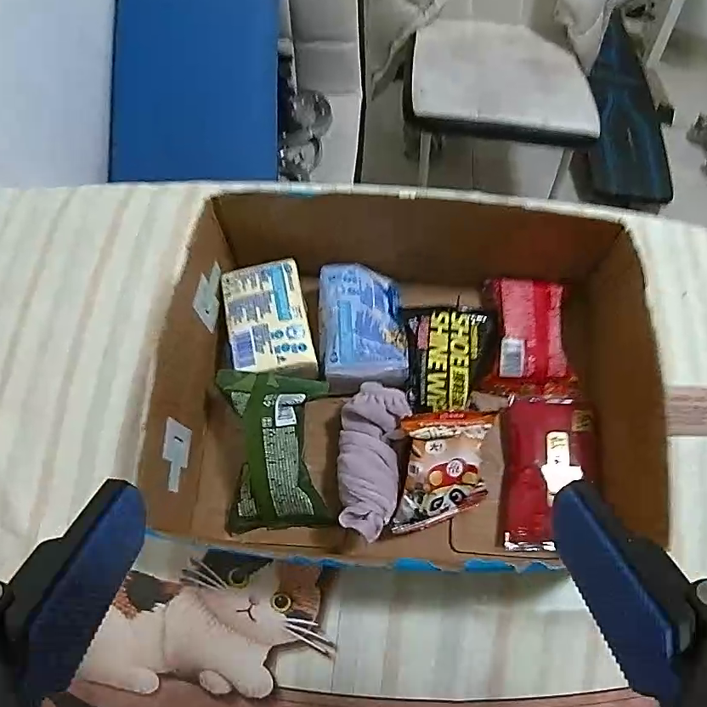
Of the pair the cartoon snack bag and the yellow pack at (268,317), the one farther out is the yellow pack.
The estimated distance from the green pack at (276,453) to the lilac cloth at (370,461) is 2.5 inches.
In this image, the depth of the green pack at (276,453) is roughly 13.2 inches.
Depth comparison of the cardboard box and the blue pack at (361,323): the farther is the blue pack.
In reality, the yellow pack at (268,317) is 2.4 inches wide.
